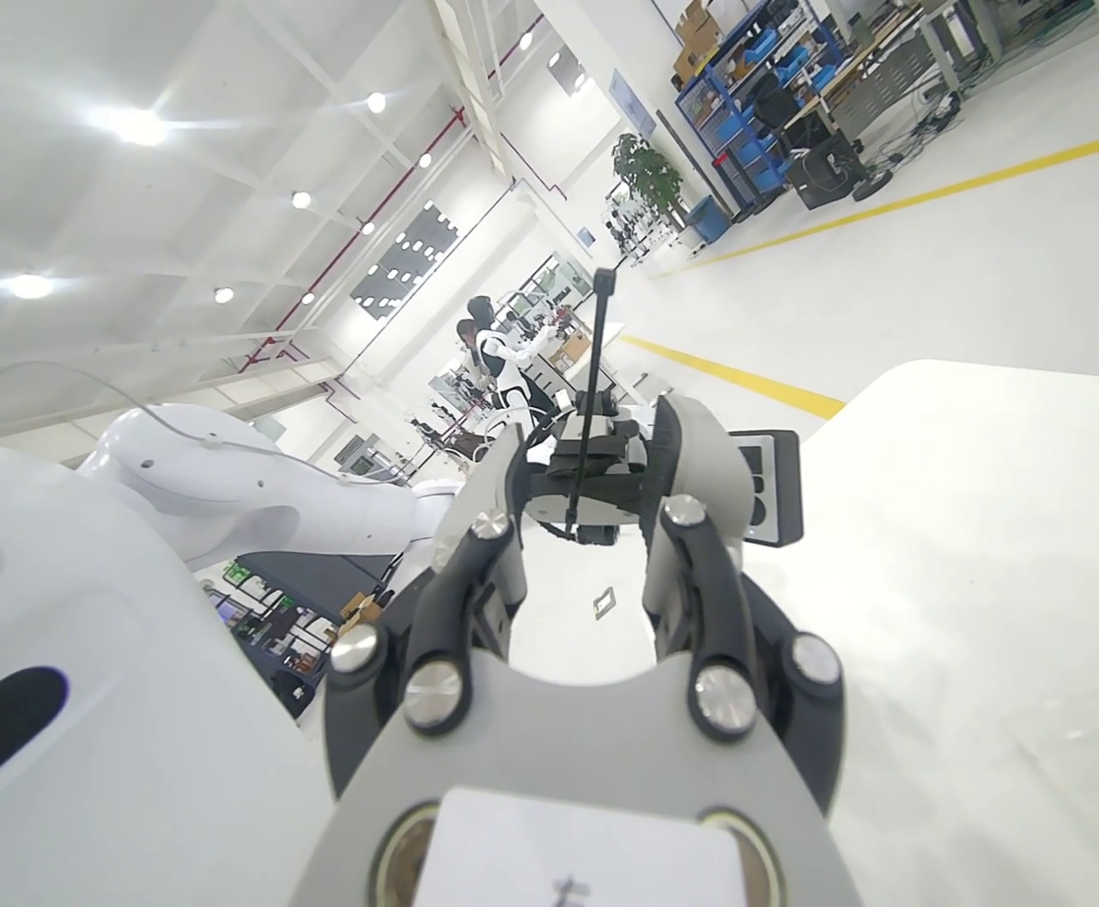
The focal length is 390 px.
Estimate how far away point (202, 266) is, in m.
4.38
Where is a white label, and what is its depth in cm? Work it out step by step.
Location: (550, 846)
Edge pixels: (428, 847), (738, 847)
Size in pixels = 738 − 428 = 310 px
Physical size ≈ 3.7 cm
Distance from the camera = focal length × physical size ÷ size in pixels = 390 × 3.7 ÷ 310 = 4.7 cm
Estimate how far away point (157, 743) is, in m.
0.17
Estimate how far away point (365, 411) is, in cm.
640.9
